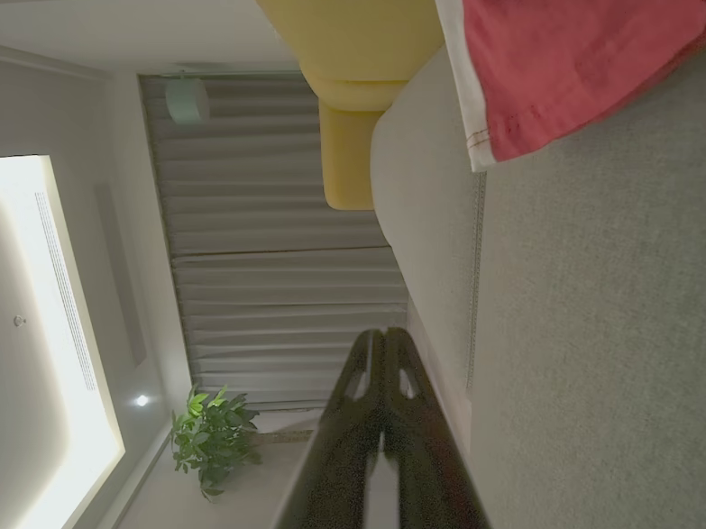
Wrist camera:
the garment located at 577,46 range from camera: 0.15 m
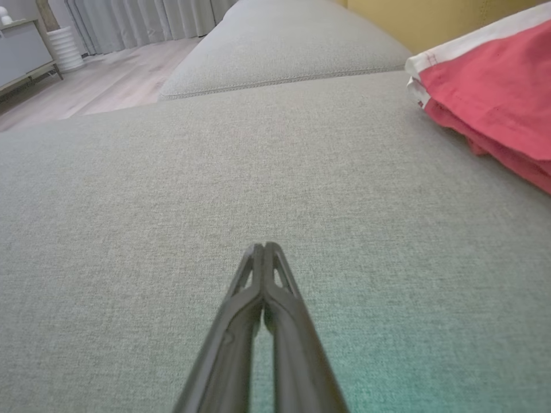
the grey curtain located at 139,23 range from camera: 3.19 m
